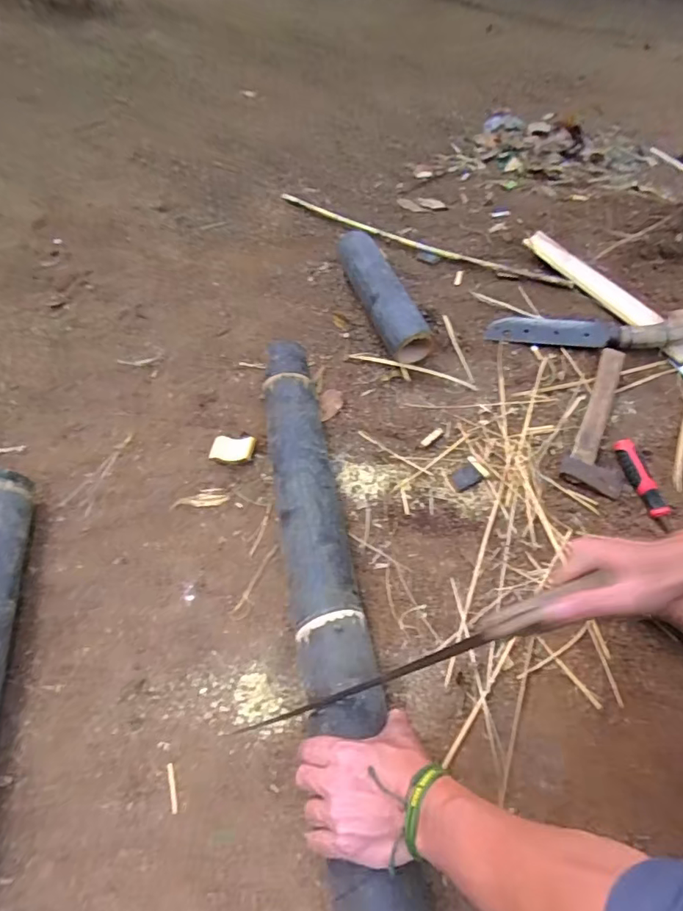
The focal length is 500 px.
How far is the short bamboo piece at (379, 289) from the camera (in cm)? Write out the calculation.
Edges: (344, 233), (420, 360)
Real size ≈ 28.4 cm
Apparent size = √((420 - 344)² + (360 - 233)²) = 148 px
Depth = focal length × real size / apparent size = 500 × 28.4 / 148 = 95.9 cm
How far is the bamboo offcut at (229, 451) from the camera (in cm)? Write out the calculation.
Edges: (210, 449), (254, 450)
Real size ≈ 6.7 cm
Apparent size = √((254 - 210)² + (450 - 449)²) = 44 px
Depth = focal length × real size / apparent size = 500 × 6.7 / 44 = 76.1 cm
